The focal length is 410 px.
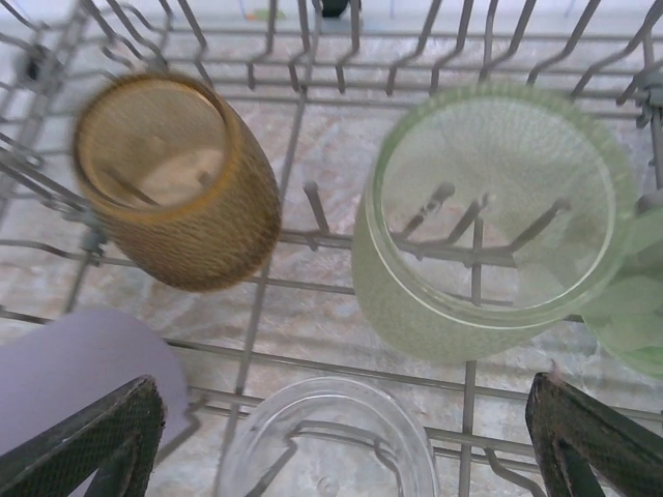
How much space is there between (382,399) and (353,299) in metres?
0.06

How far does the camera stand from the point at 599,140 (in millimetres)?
89

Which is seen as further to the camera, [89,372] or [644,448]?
[89,372]

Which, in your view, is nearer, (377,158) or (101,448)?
(101,448)

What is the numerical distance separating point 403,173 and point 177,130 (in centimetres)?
7.2

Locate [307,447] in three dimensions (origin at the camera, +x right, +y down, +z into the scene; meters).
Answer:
(-0.015, 0.107, 0.218)

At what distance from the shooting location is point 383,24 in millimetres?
335

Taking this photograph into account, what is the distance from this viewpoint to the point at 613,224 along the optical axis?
85 mm

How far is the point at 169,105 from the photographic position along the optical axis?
0.12 m

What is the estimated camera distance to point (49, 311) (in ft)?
0.87

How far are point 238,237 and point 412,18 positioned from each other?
0.906 ft

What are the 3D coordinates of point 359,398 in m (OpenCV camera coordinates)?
(0.013, 0.078, 0.212)

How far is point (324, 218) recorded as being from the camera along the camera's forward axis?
0.25 meters

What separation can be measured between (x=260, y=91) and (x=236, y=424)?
0.759 feet

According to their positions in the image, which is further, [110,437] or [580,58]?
[580,58]

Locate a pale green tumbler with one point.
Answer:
(486, 222)

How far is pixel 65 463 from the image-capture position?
64 mm

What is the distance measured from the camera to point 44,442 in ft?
0.21

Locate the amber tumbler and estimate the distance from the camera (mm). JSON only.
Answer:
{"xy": [176, 181], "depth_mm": 120}
